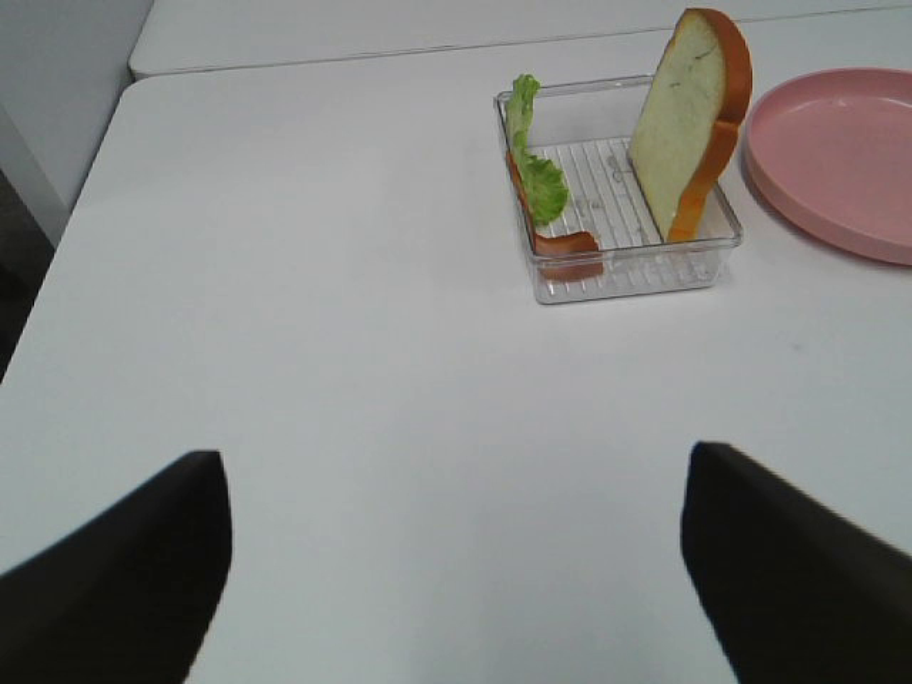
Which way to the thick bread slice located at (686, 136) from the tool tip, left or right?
Right
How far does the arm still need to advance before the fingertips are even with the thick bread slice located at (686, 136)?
~36.8 centimetres
